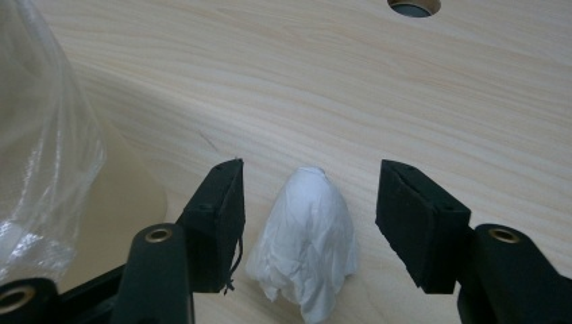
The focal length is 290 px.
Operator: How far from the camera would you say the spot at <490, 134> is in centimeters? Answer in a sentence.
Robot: That's 20.5 cm.
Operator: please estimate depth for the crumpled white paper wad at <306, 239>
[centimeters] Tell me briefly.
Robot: About 13.5 cm.
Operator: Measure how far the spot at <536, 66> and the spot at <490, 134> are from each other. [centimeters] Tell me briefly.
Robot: Around 8.9 cm, point to point.
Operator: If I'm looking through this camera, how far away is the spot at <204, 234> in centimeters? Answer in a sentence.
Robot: The depth is 7.0 cm.
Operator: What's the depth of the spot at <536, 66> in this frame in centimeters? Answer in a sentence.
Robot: Its depth is about 23.7 cm.
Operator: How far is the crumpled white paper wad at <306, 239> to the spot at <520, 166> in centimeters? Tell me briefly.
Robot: About 15.9 cm, straight-line.
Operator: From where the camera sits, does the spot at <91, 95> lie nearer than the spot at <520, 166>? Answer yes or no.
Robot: no
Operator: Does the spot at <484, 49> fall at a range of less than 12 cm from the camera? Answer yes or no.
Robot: no
